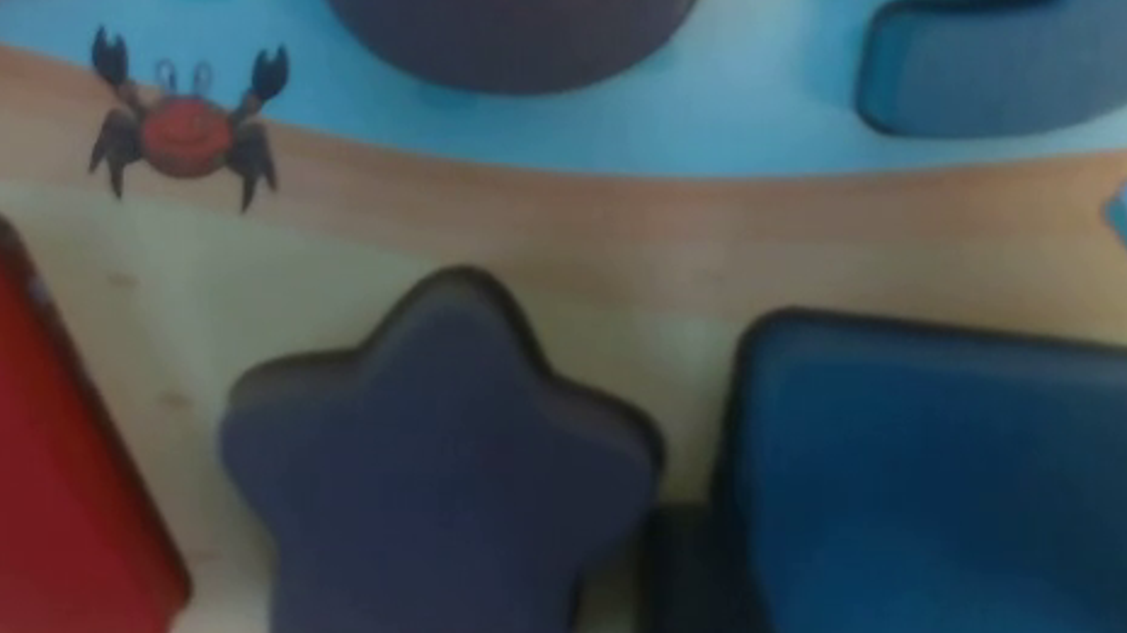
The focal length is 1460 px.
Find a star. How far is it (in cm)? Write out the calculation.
Position in the image: (439, 486)
Endpoints: (272, 594), (626, 408)
Apparent size = √((626 − 272)² + (594 − 408)²) = 400 px
Real size ≈ 3.2 cm
Distance = focal length × real size / apparent size = 1460 × 3.2 / 400 = 11.7 cm
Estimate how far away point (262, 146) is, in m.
0.11
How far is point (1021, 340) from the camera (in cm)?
11.5
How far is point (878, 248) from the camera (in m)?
0.12
